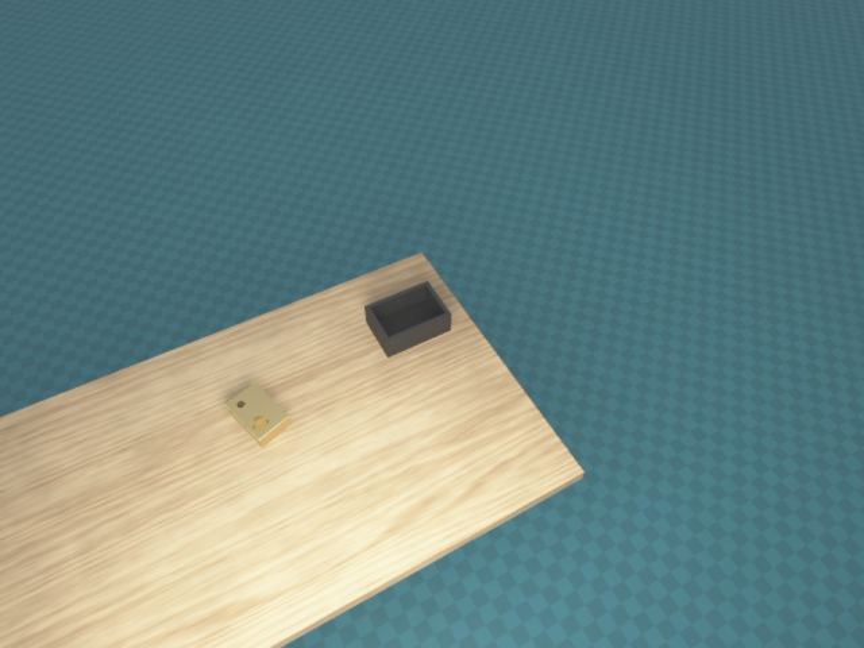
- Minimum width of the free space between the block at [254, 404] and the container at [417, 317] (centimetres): 18.6
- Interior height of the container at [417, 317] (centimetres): 3.7
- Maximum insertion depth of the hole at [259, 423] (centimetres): 1.8
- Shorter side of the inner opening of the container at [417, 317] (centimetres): 6.9
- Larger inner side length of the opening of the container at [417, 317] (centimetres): 10.5
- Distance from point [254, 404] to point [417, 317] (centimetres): 30.4
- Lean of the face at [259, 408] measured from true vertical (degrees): 89
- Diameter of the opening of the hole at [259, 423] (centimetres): 2.5
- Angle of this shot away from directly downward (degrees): 37
